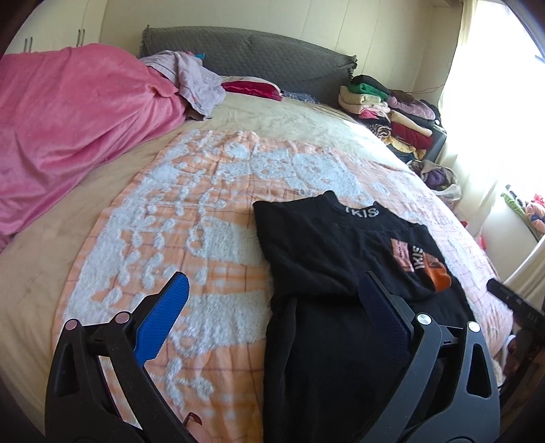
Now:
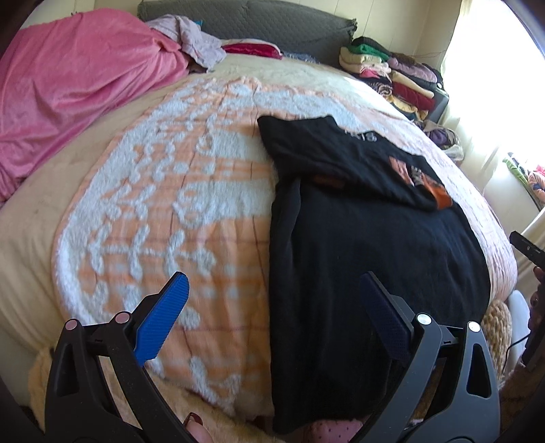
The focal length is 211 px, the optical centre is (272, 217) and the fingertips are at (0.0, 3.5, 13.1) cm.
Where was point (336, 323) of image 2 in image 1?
[321, 433]
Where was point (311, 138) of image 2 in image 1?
[311, 234]
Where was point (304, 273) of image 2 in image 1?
[294, 400]
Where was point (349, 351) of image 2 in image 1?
out of view
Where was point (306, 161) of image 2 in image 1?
[305, 274]
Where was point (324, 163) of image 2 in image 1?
[323, 274]
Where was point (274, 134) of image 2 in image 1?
[272, 233]
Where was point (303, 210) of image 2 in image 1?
[298, 338]
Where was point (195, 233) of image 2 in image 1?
[191, 362]
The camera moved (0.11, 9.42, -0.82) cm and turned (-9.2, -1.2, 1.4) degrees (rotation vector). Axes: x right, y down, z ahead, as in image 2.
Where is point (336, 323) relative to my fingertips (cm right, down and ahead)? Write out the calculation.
Same point in image 1: (321, 433)
Lens distortion: too large to triangulate
Estimated depth ~ 14.9 cm
Right of the camera ~ 5.2 cm
Down from the camera ~ 8.6 cm
From the fingertips = (right, down, depth) - fingertips = (5.2, 8.6, 14.9) - (0.0, 3.5, 13.1) = (5.2, 5.1, 1.8) cm
Between the fingers? no
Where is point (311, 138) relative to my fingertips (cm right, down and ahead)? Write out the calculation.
Same point in image 1: (311, 234)
Lens distortion: too large to triangulate
Estimated depth ~ 29.8 cm
Right of the camera ~ 5.9 cm
Down from the camera ~ -11.9 cm
From the fingertips = (right, down, depth) - fingertips = (5.9, -11.9, 29.8) - (0.0, 3.5, 13.1) = (5.9, -15.4, 16.7) cm
Between the fingers? no
